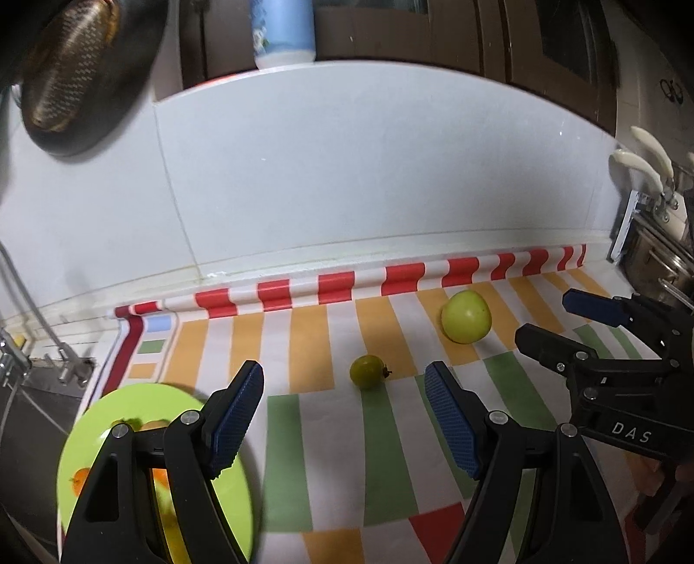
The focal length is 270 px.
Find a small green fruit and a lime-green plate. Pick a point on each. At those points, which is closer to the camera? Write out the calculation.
Small green fruit: at (367, 371), depth: about 20.1 cm
Lime-green plate: at (145, 402), depth: about 17.9 cm
Compare the depths: 17.9 < 20.1
Closer to the camera: lime-green plate
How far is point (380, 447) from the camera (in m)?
0.169
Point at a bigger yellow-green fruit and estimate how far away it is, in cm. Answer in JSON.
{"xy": [466, 316], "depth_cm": 21.8}
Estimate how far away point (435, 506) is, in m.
0.129
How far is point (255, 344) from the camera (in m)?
0.255
